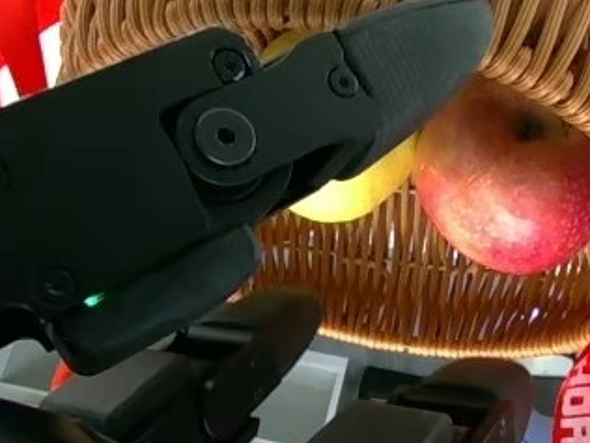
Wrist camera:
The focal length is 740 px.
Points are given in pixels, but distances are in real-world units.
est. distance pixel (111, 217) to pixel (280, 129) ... 0.021 m.
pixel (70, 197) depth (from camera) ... 0.075 m.
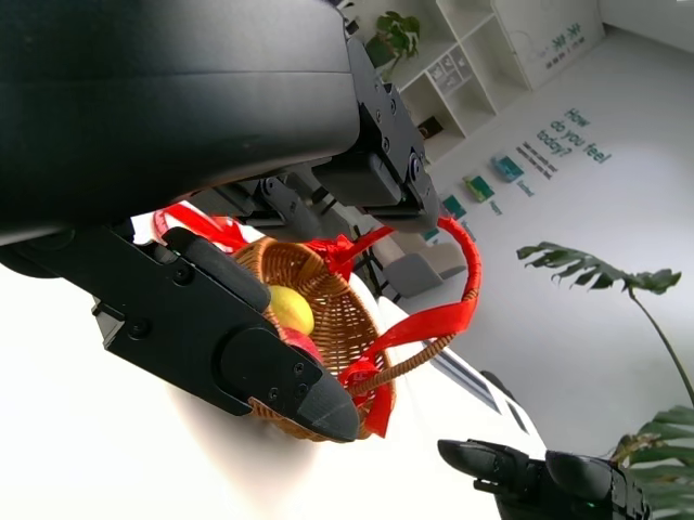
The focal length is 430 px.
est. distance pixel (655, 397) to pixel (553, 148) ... 1.904 m.
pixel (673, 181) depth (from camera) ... 2.639 m.
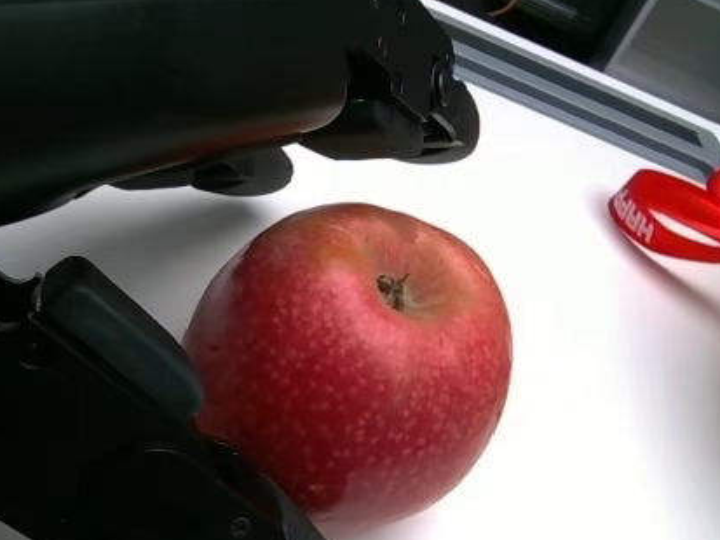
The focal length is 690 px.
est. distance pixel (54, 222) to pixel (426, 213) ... 0.133 m.
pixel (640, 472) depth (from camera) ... 0.193 m.
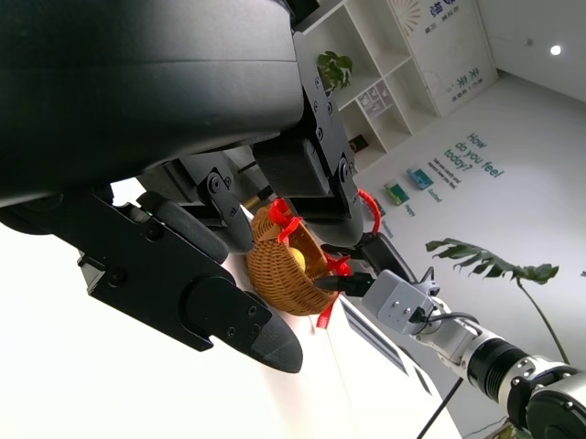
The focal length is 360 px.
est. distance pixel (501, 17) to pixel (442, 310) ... 3.702 m.
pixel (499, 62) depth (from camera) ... 3.604 m.
